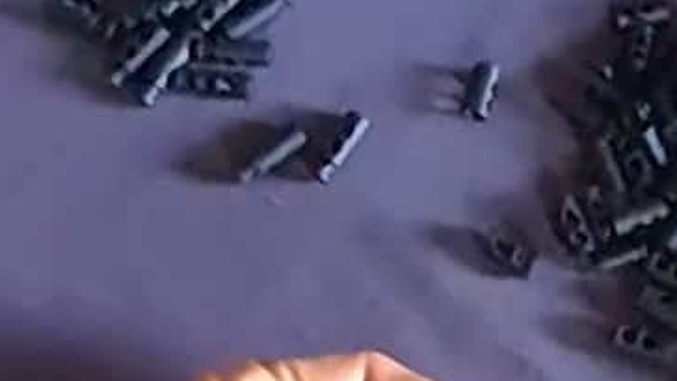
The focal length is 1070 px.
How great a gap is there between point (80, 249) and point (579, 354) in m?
0.155

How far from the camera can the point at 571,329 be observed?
32.4cm

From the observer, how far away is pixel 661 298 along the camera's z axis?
1.047 feet

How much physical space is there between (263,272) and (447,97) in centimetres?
8.1

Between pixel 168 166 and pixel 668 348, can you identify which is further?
pixel 168 166

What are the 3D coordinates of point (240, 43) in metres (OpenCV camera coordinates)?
(-0.032, -0.049, 0.358)

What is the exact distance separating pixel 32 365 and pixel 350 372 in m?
0.100

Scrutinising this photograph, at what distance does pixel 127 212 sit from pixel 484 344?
0.118 meters

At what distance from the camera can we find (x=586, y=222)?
1.079ft

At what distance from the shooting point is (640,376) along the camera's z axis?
31.6cm

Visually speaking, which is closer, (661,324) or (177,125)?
(661,324)

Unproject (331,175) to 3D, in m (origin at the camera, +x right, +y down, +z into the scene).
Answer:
(-0.002, -0.005, 0.343)

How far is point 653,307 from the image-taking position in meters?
0.319

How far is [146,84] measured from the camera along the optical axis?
0.355m

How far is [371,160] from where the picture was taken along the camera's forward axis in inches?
13.58

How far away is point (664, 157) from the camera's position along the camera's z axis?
32.7 cm

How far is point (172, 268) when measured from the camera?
1.123 ft

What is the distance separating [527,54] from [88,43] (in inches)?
5.70

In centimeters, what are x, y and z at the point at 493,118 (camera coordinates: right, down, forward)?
(5.0, -2.3, 34.4)
